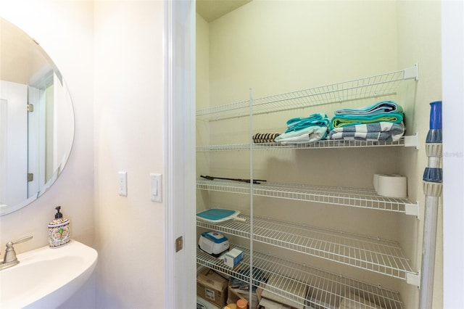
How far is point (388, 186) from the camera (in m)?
0.846
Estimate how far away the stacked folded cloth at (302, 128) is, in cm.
102.6
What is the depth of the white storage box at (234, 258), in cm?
126.8
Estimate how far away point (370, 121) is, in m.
0.861
